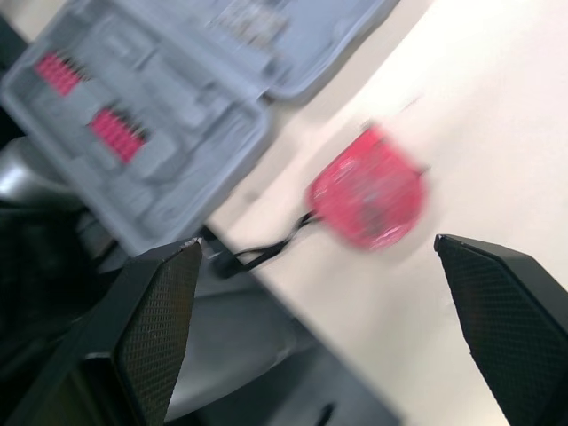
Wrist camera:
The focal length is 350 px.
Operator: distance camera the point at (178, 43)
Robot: About 23.9 cm.
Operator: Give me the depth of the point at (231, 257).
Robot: About 21.5 cm.
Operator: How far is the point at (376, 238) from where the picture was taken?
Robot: About 18.7 cm.
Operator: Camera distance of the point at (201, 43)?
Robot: About 23.9 cm.
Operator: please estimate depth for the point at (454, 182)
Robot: About 18.8 cm.
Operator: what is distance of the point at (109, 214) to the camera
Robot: About 23.4 cm.
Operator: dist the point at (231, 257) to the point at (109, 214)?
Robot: About 9.2 cm.
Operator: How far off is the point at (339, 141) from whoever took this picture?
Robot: About 21.0 cm.
